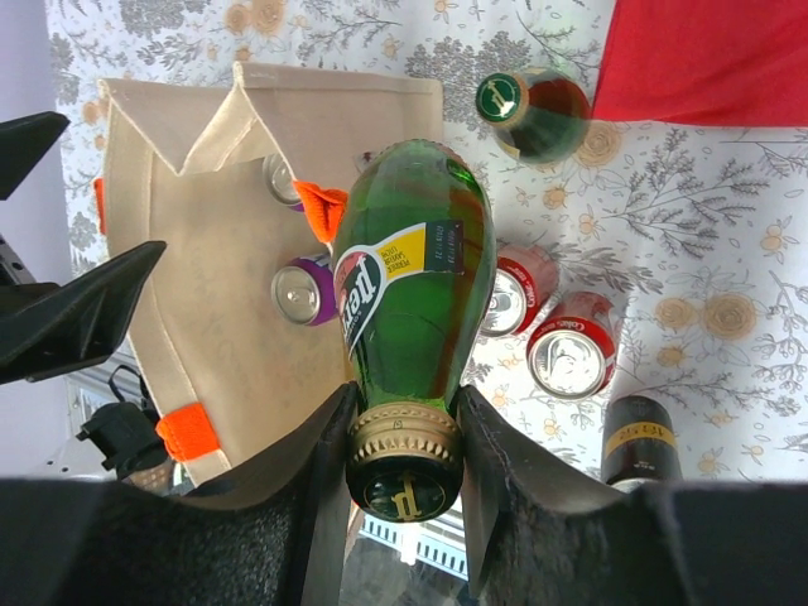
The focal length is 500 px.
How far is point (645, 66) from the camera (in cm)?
38.1
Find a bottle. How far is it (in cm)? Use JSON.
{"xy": [413, 243], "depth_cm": 16.0}
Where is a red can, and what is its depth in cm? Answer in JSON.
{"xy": [573, 346], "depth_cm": 35.5}
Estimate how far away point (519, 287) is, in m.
0.362
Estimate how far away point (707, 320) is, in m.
0.417
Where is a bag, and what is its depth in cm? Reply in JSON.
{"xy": [220, 356], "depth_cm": 40.8}
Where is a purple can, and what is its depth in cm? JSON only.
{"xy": [304, 297], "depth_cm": 44.5}
